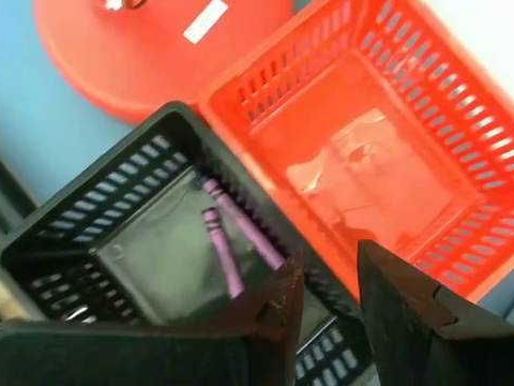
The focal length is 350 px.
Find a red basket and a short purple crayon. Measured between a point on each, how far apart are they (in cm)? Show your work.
Red basket: at (388, 146), depth ≈ 21.3 cm
Short purple crayon: at (212, 216), depth ≈ 20.3 cm
Offset in the image plane ≈ 11.4 cm
Depth offset = 21.3 - 20.3 = 1.0 cm
Total distance = √(offset in the image plane² + depth offset²) = √(11.4² + 1.0²) = 11.4 cm
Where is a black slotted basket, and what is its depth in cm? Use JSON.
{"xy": [66, 285], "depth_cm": 17.4}
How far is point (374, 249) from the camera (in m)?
0.098
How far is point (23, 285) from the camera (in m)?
0.154
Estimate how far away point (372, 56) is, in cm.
20.8
